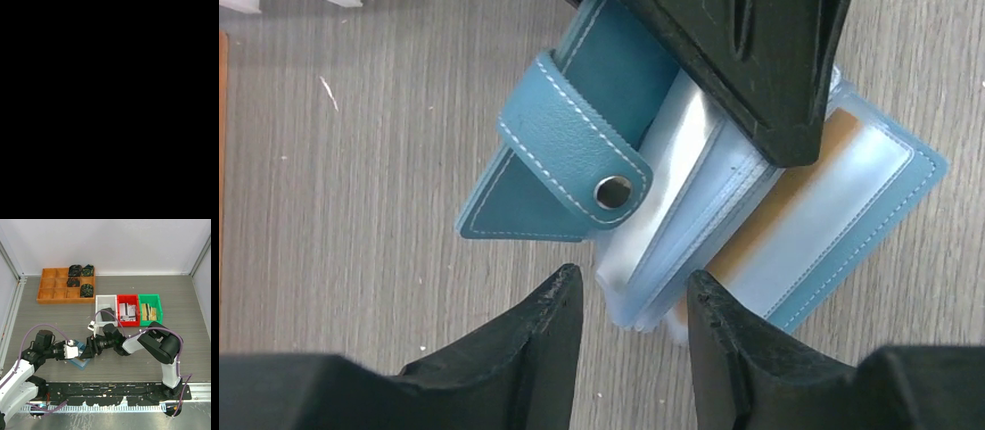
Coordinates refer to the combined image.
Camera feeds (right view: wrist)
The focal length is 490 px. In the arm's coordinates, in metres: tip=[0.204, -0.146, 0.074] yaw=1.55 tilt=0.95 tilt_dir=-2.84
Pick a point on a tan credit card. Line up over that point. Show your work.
Tan credit card: pixel (802, 200)
Spot straight below the gripper: (633, 278)
Offset right in the picture ≈ 0.049 m
Offset up in the picture ≈ 0.023 m
Picture right, in the arm's axes = (cos(yaw), sin(yaw)) = (cos(1.55), sin(1.55)) = (0.021, 1.000)
Picture up, in the arm's axes = (-sin(yaw), cos(yaw)) = (-1.000, 0.021)
Move = offset right × picture right + offset up × picture up = 0.049 × (0.021, 1.000) + 0.023 × (-1.000, 0.021) = (-0.022, 0.049) m
Goal = tip + move = (0.204, -0.146) + (-0.022, 0.049) = (0.182, -0.097) m
Distance to move = √((-0.022)² + 0.049²) = 0.054 m
Lined up already (within 0.02 m)? 0.054 ≥ 0.02, so no
